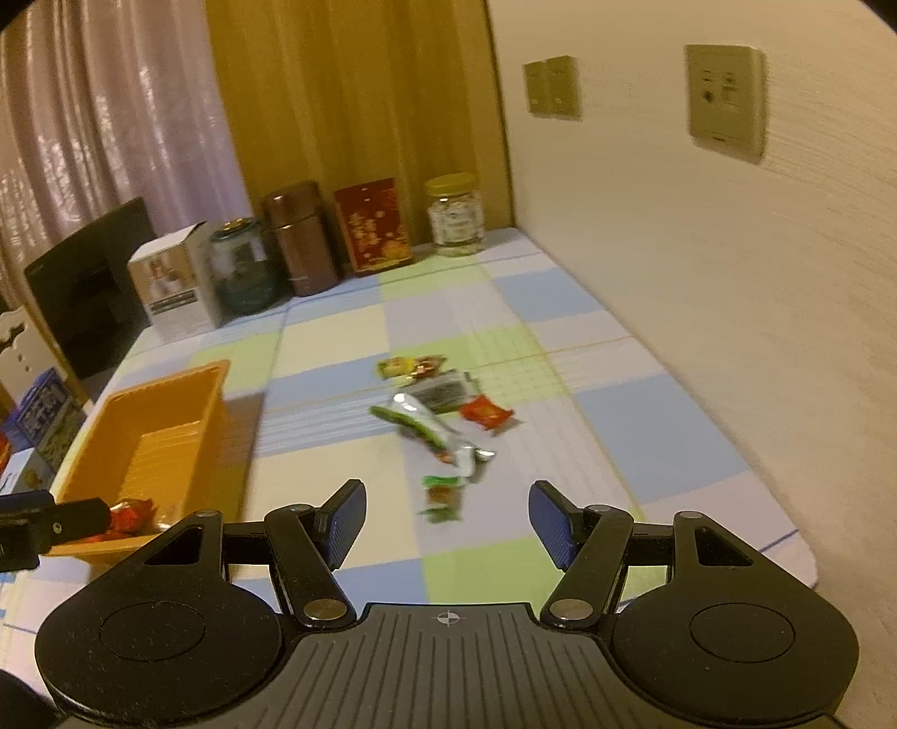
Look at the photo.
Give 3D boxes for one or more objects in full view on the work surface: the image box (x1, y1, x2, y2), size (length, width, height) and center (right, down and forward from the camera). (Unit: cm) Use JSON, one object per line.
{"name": "red candy", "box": [459, 395, 514, 430], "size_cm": [4.6, 2.9, 1.5], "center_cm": [3.6, 4.9, 40.1]}

